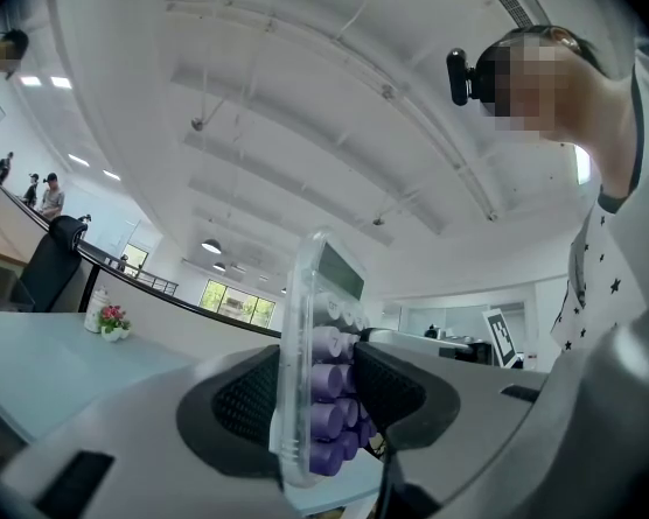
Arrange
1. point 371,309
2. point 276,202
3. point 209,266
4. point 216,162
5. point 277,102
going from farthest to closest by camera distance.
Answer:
point 209,266 → point 371,309 → point 276,202 → point 216,162 → point 277,102

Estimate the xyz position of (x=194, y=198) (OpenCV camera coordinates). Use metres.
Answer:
(-3.713, -1.746, 4.160)

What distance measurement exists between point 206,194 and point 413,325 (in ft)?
22.34

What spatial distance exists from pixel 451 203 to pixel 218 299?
23.123ft

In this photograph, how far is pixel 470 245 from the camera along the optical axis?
2766 mm

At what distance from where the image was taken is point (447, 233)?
3.25 meters

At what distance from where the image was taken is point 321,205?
3.70 meters

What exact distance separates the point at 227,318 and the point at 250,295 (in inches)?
225.37

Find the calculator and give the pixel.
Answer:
(313, 372)

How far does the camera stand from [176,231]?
422.3cm

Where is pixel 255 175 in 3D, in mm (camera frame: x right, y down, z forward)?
(-1404, -1720, 3223)

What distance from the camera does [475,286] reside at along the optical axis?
8.227 feet

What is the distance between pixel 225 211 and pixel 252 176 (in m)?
1.85

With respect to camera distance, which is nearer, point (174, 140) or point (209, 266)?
point (174, 140)

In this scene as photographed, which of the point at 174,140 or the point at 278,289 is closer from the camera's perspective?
the point at 174,140

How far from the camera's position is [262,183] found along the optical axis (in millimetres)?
3556

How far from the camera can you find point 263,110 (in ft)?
6.24

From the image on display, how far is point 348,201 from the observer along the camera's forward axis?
3.56 metres
